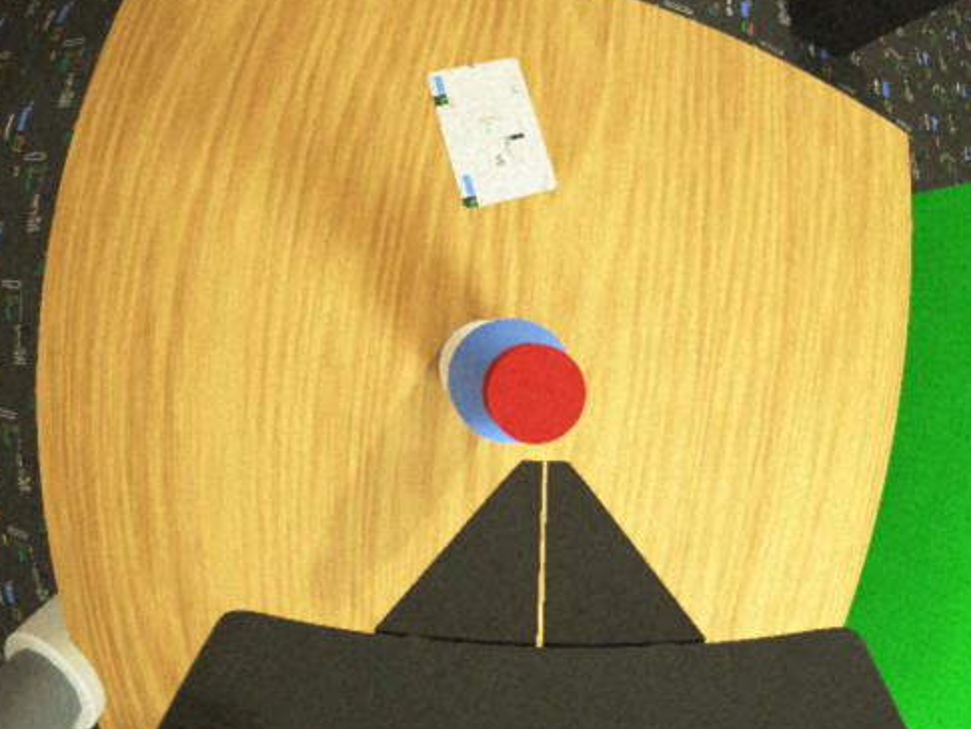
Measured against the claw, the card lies left.
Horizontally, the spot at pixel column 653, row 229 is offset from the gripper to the right.
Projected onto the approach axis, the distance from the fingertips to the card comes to 18.7 cm.
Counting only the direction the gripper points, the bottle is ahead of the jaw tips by 2.8 cm.
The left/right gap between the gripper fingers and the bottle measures 0.8 cm to the left.
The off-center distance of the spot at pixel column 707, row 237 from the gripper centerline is 9.9 cm to the right.
